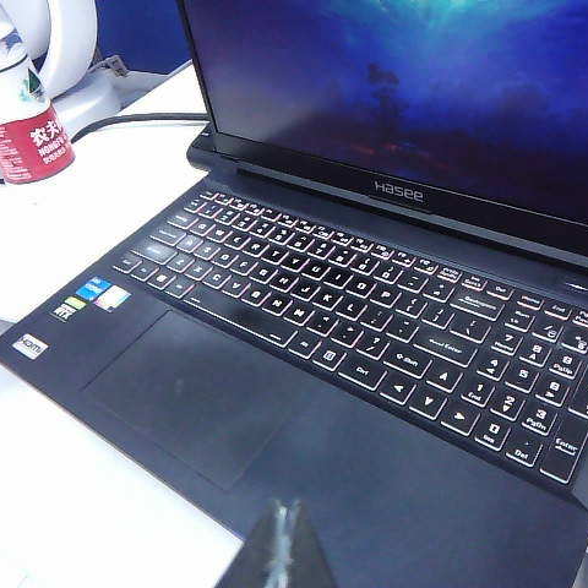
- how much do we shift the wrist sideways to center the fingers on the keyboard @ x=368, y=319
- right 2.3cm
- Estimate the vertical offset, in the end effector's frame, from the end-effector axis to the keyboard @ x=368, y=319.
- down 10.6cm
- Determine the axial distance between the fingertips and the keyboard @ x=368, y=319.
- 21.4cm
